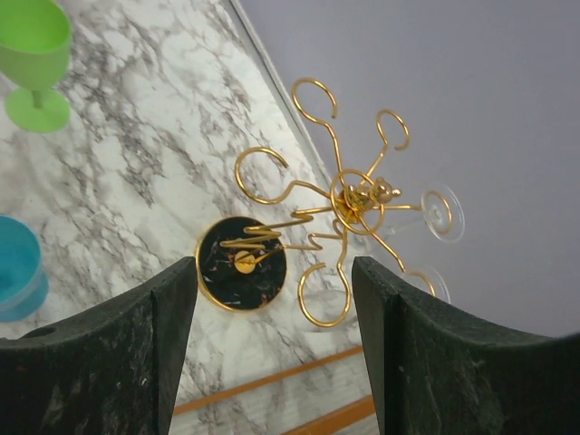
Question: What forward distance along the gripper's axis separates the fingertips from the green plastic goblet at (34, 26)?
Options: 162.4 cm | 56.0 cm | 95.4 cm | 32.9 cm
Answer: 32.9 cm

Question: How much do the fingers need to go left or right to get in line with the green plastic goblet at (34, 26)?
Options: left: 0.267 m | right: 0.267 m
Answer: left: 0.267 m

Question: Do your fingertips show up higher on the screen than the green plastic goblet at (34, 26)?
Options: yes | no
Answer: no

